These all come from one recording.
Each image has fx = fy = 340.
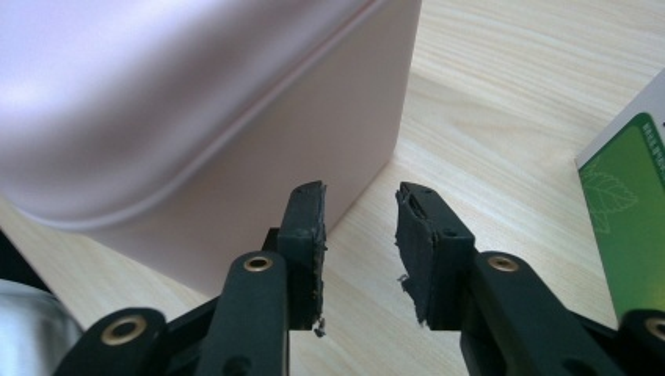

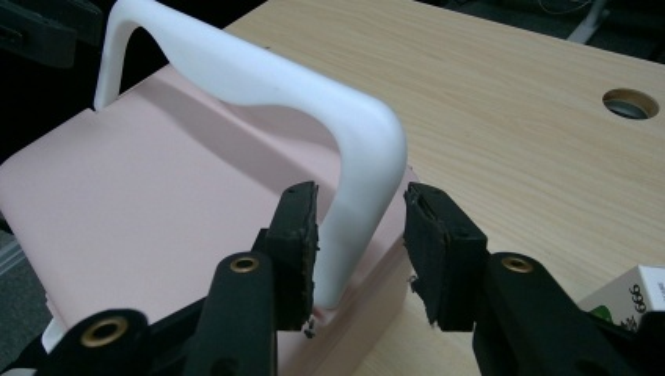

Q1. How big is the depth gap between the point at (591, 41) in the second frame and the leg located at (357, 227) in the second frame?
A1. It's 128.4 centimeters farther away.

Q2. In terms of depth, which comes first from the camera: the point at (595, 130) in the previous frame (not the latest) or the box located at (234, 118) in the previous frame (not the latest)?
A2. The box located at (234, 118) in the previous frame (not the latest) is in front.

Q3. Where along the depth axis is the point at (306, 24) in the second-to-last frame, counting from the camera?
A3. Estimated at 9.4 centimeters.

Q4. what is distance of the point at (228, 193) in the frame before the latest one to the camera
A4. Roughly 8.6 centimeters from the viewpoint.

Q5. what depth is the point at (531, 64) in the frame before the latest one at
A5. It's roughly 26.4 centimeters from the lens.

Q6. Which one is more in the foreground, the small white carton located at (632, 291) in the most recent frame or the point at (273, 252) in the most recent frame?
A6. The point at (273, 252) in the most recent frame is nearer the lens.

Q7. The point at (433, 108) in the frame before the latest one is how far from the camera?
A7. It's 24.9 centimeters away.

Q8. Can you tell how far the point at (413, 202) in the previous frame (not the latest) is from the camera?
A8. I'd say 9.4 centimeters.

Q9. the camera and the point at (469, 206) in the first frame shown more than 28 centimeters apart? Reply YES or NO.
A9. NO

